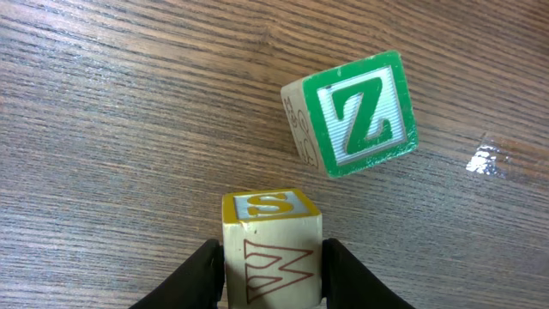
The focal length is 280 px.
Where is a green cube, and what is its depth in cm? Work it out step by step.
Position in the image: (347, 104)
Edges: (337, 67), (368, 166)
Span in pixels = √((368 − 337)² + (166 − 67)²) = 104 px
Actual span ≈ 3.0 cm
Distance from the camera = focal length × actual span / span in pixels = 280 × 3.0 / 104 = 8.1 cm
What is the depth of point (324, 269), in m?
0.088
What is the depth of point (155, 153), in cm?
10.2
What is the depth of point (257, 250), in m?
0.080
